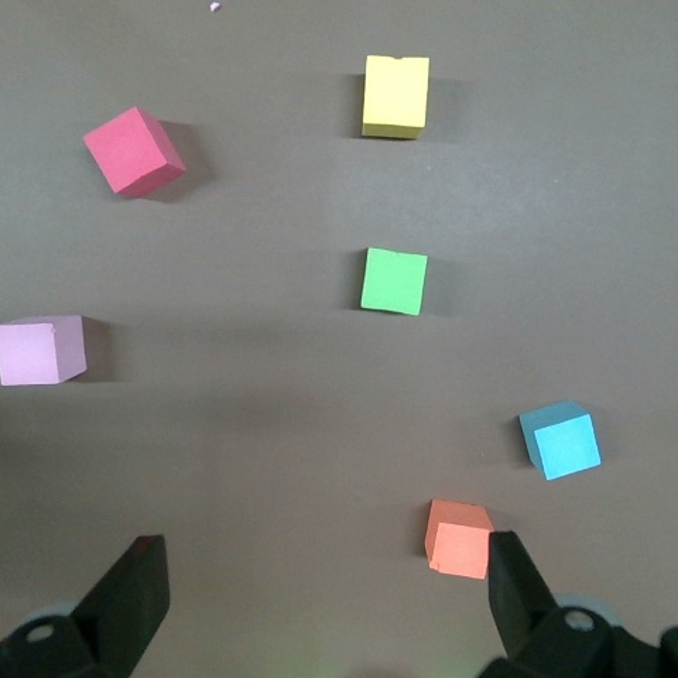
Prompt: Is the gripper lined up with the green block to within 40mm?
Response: no

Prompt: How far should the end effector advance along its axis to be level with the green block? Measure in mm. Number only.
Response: 393

